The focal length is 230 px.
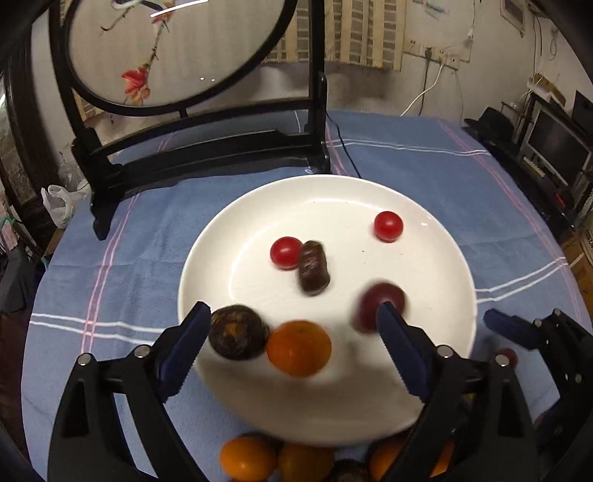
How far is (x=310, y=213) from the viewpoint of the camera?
0.25m

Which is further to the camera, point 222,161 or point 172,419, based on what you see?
point 222,161

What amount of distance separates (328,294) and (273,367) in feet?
0.26

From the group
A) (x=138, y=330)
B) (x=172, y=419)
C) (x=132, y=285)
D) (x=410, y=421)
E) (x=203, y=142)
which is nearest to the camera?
(x=410, y=421)

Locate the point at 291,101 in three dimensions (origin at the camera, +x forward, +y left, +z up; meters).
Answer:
(0.244, 0.002, 0.177)

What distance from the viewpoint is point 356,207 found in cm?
24.7

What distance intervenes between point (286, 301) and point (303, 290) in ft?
0.08

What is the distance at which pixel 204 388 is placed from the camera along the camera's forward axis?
145 millimetres

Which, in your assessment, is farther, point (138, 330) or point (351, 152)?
point (351, 152)

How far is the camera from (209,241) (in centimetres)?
20.4

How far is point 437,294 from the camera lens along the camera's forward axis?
179 millimetres

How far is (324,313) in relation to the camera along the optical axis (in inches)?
7.16

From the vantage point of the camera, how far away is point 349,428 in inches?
4.21

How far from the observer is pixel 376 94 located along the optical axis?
81.2 cm

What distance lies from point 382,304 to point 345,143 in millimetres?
343

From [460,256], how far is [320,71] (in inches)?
9.97

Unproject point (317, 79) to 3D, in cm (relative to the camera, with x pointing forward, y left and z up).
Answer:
(21.9, -2.8, 19.5)
